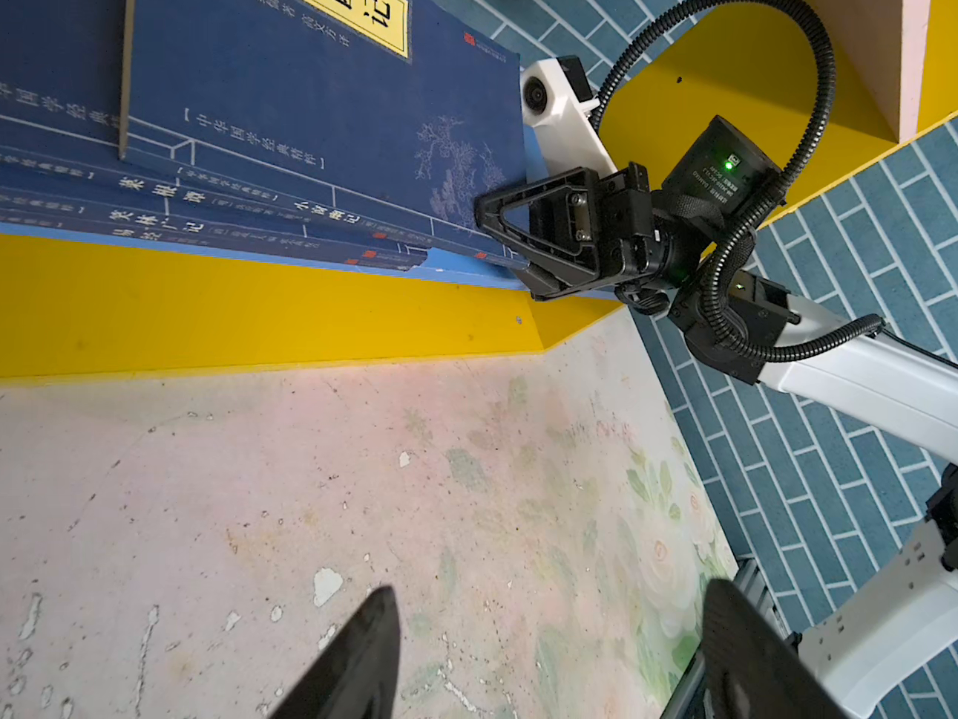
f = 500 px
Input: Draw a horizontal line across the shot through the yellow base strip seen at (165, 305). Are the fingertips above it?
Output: no
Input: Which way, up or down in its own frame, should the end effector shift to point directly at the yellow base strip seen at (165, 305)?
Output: down
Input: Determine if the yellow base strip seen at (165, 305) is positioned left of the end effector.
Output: yes
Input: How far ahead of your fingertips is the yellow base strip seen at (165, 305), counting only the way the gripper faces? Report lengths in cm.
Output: approx. 21.6 cm
